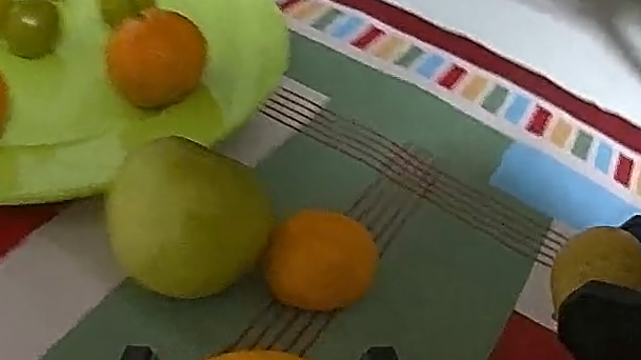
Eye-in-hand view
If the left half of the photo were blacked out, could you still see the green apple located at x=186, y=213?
no
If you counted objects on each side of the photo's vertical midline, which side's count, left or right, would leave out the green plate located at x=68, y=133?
right
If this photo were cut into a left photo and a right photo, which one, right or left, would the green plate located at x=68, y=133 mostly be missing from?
right
